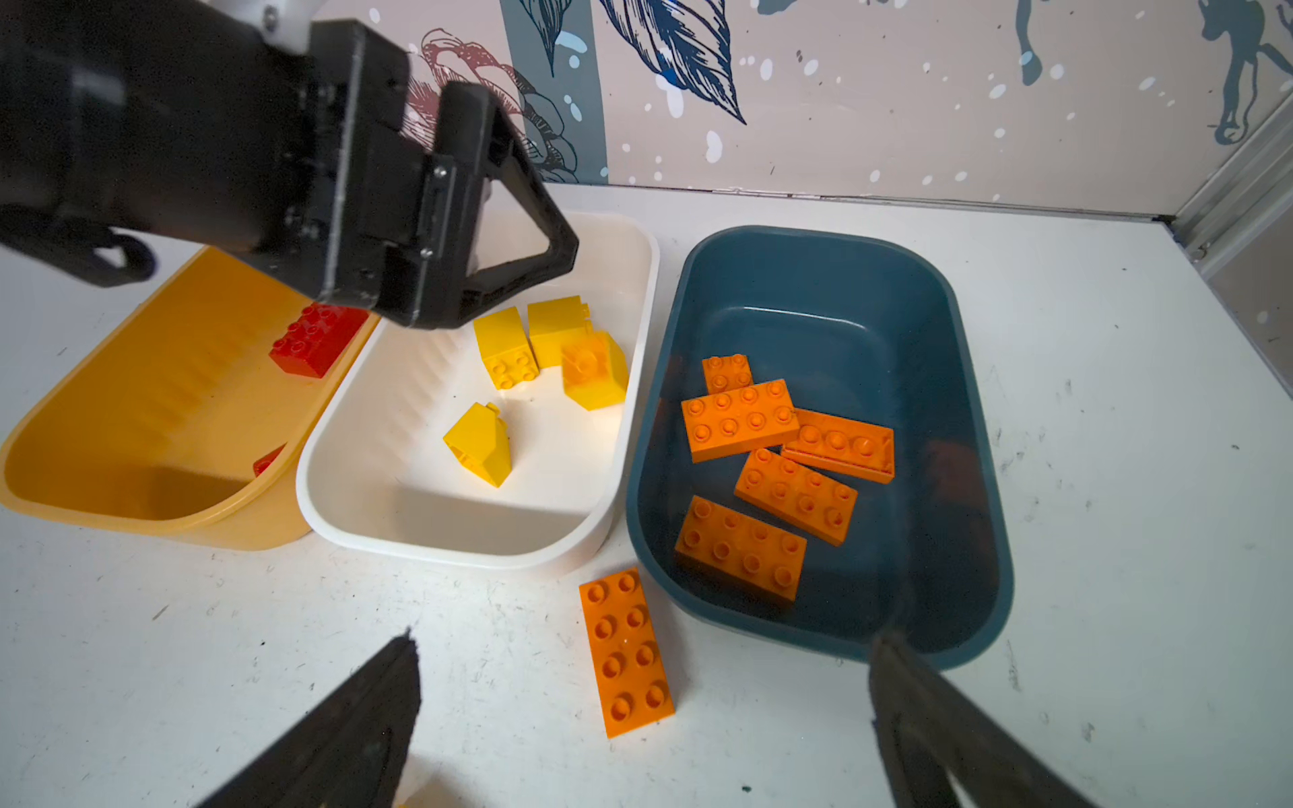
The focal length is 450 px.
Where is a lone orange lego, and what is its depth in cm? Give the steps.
Pixel: (625, 652)
Edge pixels: (593, 660), (657, 644)
Apparent span = √((657 − 593)² + (660 − 644)²) = 66 px
Real span ≈ 3.1 cm
Depth = focal length × real span / apparent span = 450 × 3.1 / 66 = 21.1 cm
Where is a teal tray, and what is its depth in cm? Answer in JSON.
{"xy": [930, 405], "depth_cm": 26.5}
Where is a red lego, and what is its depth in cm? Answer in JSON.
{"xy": [319, 339], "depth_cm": 33.0}
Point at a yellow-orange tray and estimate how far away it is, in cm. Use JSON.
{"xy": [140, 419], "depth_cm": 29.0}
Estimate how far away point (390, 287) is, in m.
0.144
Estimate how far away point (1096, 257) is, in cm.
38.0
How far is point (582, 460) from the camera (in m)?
0.291
